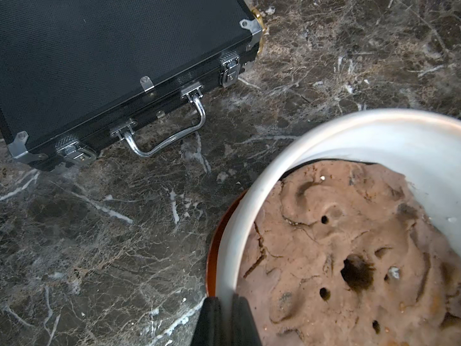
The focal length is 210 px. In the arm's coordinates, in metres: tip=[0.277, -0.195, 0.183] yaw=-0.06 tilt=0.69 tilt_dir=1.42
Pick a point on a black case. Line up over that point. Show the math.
Black case: at (91, 59)
Where the gripper would land: (216, 263)
Error right in the picture ≈ -0.137 m
Error up in the picture ≈ 0.205 m
Picture right, in the arm's axes = (cos(yaw), sin(yaw)) = (cos(-0.06), sin(-0.06)) = (0.998, -0.060)
Picture up, in the arm's axes = (-sin(yaw), cos(yaw)) = (0.060, 0.998)
Move = error right × picture right + error up × picture up = -0.137 × (0.998, -0.060) + 0.205 × (0.060, 0.998) = (-0.124, 0.213) m
Goal = tip + move = (0.277, -0.195) + (-0.124, 0.213) = (0.153, 0.018) m
Distance to move = √((-0.124)² + 0.213²) = 0.246 m
Lined up before the move (within 0.02 m)? 0.246 ≥ 0.02, so no
